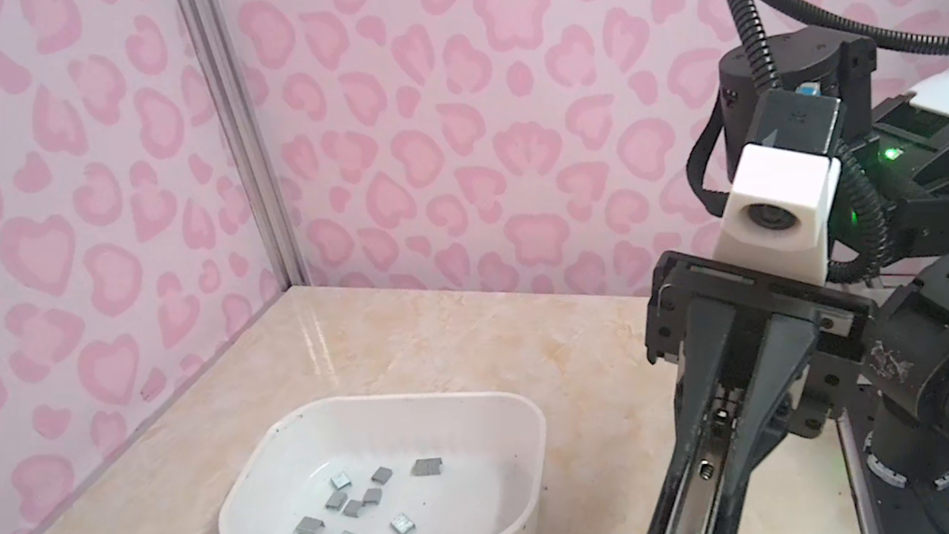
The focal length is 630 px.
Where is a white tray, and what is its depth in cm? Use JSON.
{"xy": [470, 508], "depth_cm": 54.2}
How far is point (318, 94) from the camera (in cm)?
80.2
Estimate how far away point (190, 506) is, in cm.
57.6
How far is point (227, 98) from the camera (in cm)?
79.5
